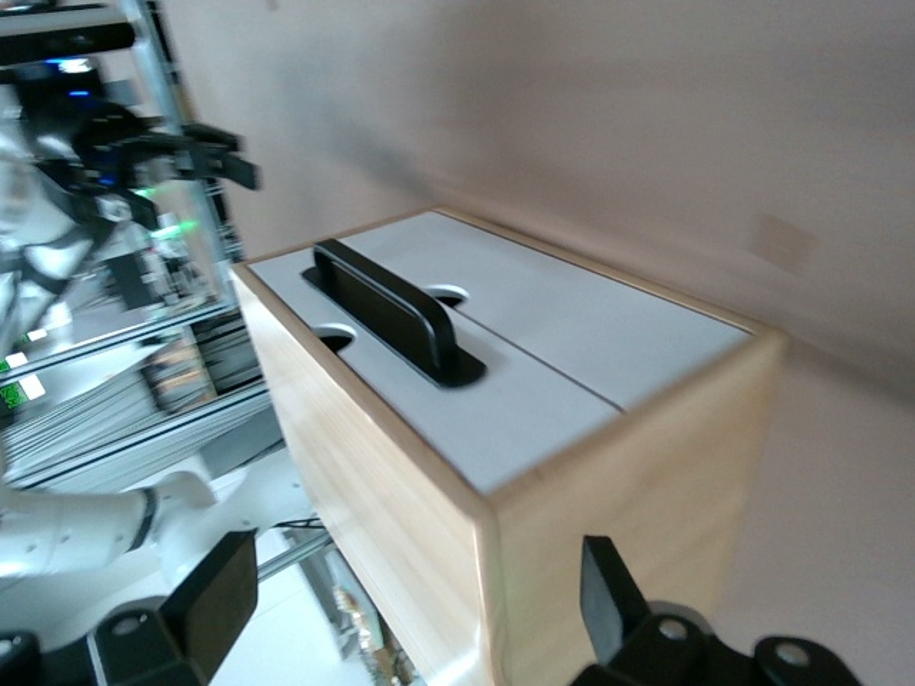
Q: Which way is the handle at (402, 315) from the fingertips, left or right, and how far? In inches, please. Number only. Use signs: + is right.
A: -0.8
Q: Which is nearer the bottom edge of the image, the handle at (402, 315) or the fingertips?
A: the fingertips
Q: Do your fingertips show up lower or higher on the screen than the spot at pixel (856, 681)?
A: higher
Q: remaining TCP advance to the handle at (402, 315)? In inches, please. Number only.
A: 6.2
